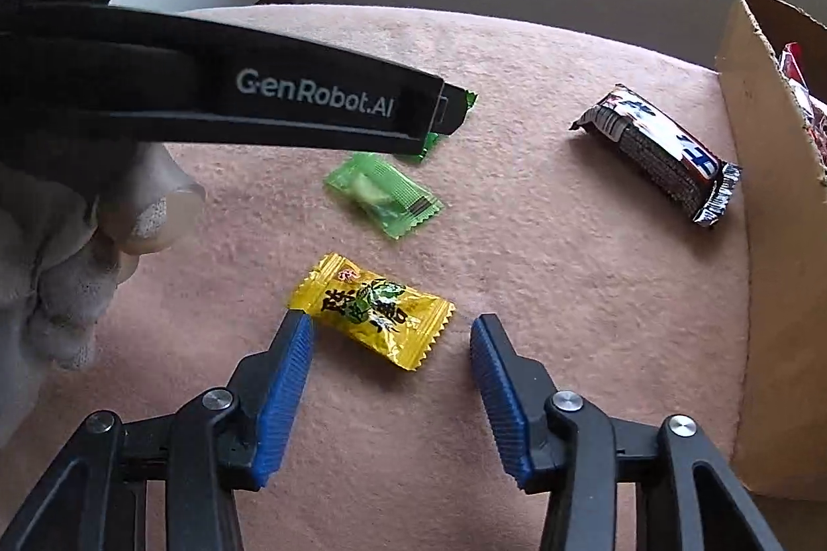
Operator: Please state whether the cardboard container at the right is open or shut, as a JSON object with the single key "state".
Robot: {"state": "open"}
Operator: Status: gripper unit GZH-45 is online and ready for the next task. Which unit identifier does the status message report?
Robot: GZH-45
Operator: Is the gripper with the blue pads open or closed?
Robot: Open
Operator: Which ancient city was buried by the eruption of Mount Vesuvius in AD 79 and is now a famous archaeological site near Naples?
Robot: Pompeii
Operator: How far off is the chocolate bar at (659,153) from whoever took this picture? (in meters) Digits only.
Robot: 0.137
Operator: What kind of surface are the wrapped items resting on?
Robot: A soft pink fabric surface
